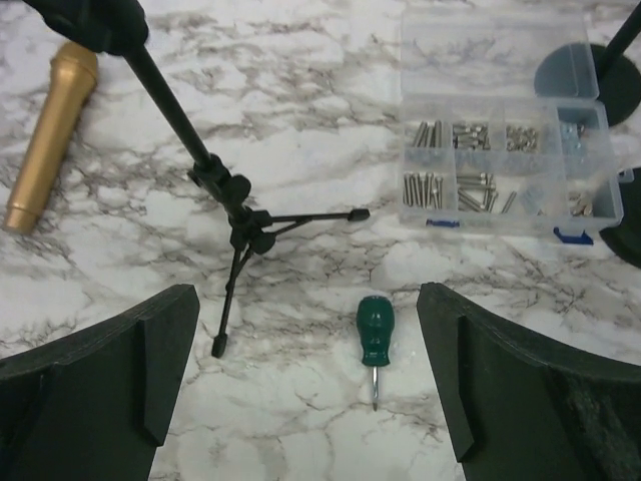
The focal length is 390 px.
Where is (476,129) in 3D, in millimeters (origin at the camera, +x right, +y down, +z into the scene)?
(166, -122, 424)

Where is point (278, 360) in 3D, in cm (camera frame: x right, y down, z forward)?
(-4.1, 10.8, 36.1)

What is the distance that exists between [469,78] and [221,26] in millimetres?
321

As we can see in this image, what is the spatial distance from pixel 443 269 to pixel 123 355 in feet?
1.081

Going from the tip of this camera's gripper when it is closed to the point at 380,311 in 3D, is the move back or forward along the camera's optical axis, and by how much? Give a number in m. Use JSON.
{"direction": "forward", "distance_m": 0.191}

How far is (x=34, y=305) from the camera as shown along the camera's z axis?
1.294ft

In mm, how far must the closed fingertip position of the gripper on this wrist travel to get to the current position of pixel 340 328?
227

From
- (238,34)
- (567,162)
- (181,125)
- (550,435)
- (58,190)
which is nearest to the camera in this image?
(550,435)

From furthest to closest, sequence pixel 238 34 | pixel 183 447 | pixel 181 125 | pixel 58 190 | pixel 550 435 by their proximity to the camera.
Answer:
pixel 238 34, pixel 58 190, pixel 183 447, pixel 181 125, pixel 550 435

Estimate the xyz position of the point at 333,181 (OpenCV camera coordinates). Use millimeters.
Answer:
(11, -65, 420)

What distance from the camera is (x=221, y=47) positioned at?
1.632ft

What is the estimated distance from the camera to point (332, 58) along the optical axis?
479mm

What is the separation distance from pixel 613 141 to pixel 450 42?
21.5 centimetres

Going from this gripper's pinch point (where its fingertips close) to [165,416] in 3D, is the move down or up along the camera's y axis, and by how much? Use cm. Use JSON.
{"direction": "down", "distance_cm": 3.4}

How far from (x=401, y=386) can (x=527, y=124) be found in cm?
29.4

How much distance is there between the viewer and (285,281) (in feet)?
1.267

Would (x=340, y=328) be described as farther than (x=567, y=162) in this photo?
No

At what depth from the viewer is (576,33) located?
46.9 centimetres

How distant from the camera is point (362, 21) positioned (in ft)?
1.631

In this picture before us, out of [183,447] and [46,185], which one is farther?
[46,185]

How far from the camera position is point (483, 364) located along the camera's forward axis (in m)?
0.092

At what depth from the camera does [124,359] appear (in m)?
0.095

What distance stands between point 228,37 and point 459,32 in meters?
0.290

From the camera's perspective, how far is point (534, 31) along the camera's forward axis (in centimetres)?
47.3

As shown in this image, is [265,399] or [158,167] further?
[158,167]

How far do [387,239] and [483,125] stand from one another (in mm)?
168

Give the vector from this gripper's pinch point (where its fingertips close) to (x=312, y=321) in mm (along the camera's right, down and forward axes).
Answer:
(-4, 54, 222)
